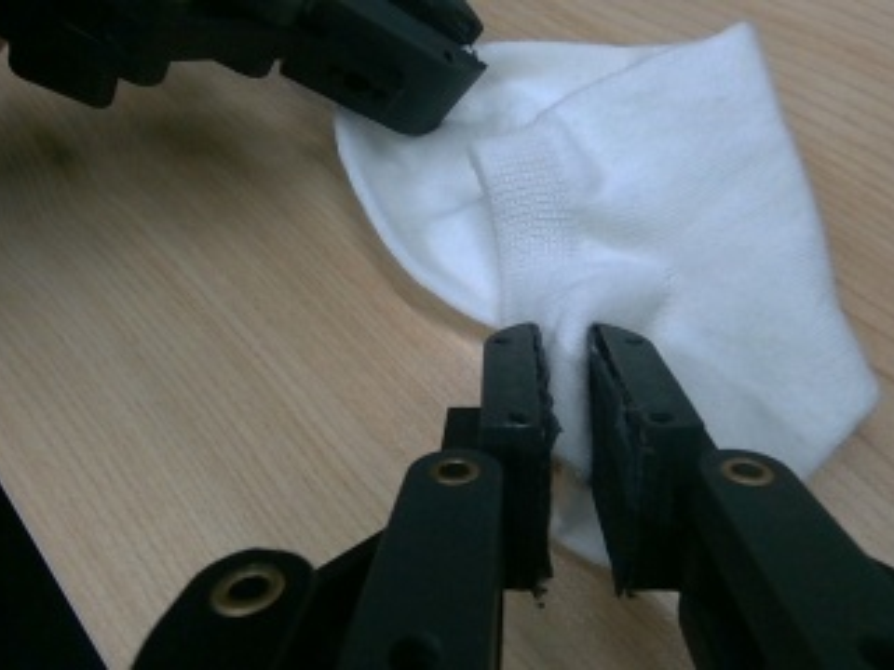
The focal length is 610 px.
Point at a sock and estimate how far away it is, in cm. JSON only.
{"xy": [674, 180], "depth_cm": 10.4}
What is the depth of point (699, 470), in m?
0.067
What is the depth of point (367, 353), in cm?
13.0
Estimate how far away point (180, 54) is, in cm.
12.1
